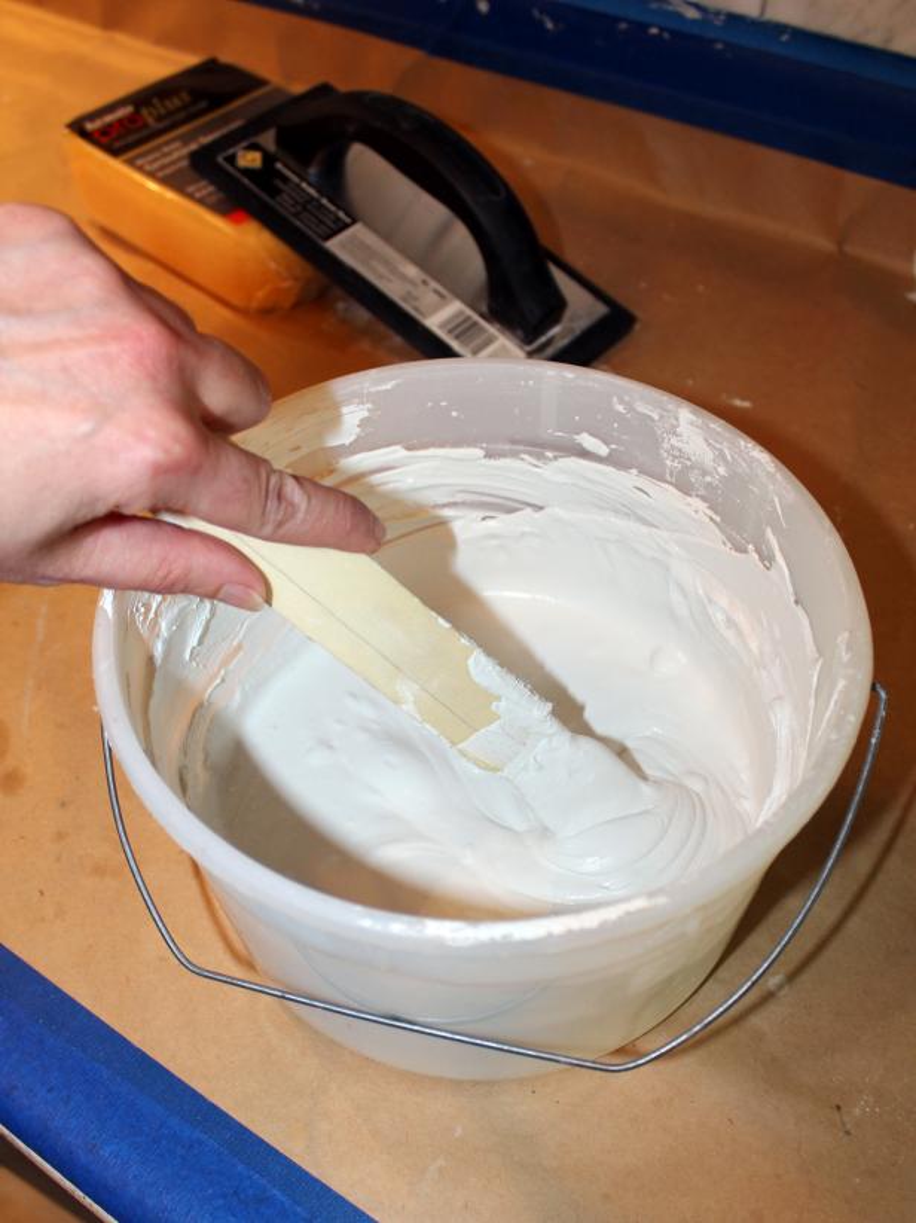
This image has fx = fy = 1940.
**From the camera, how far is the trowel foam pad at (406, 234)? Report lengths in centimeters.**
Approximately 83.5 centimeters.

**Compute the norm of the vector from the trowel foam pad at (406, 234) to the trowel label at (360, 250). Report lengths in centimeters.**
Approximately 2.4 centimeters.

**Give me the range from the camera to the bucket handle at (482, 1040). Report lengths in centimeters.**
Approximately 56.0 centimeters.

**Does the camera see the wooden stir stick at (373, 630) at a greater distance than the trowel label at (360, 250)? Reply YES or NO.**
NO.

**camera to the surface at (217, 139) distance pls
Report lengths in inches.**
Approximately 34.0 inches.

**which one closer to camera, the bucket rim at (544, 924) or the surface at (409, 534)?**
The bucket rim at (544, 924).

